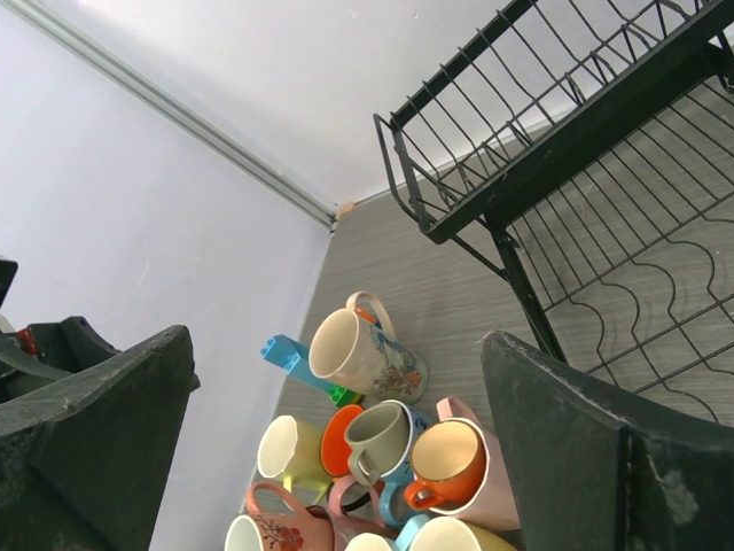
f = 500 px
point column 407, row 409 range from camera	51.4 cm
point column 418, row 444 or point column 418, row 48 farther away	Point column 418, row 48
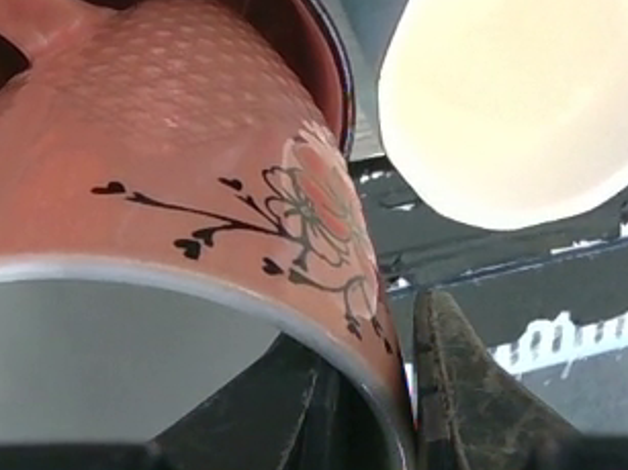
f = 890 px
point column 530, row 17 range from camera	19.4 cm
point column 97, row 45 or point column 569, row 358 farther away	Point column 569, row 358
